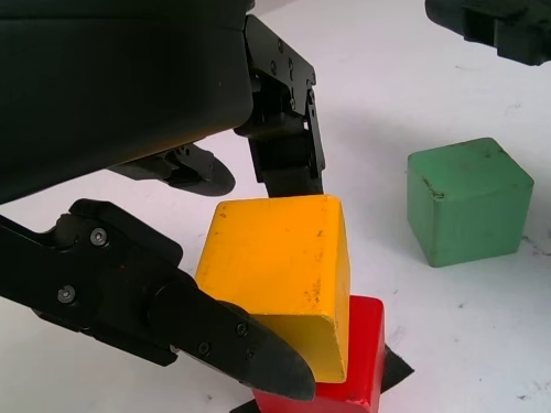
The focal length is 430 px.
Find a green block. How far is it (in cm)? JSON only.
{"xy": [471, 192], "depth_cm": 20.9}
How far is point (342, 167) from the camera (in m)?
0.30
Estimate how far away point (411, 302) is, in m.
0.22
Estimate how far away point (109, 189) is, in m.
0.35
